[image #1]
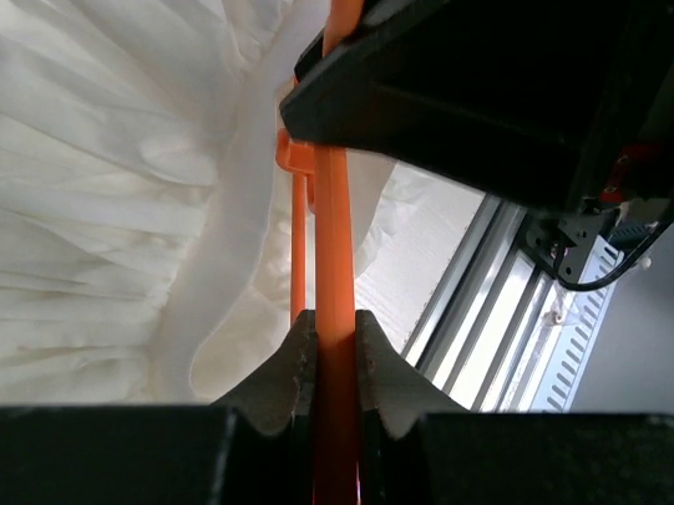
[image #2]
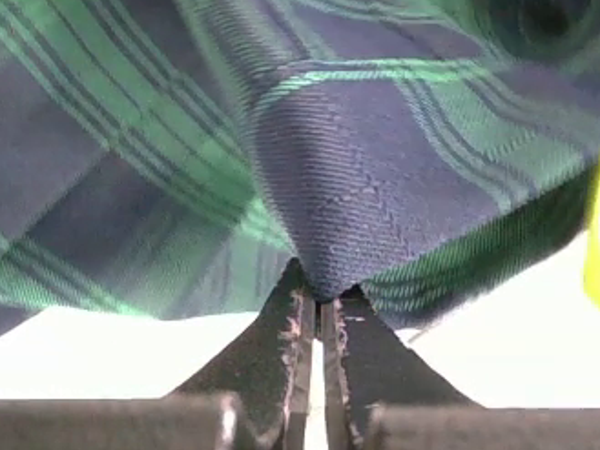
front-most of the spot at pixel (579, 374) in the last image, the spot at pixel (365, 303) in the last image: the spot at pixel (365, 303) in the last image
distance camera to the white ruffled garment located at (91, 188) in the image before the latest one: 263 millimetres
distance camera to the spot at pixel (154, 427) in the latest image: 35 millimetres
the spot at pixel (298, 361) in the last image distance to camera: 93 millimetres
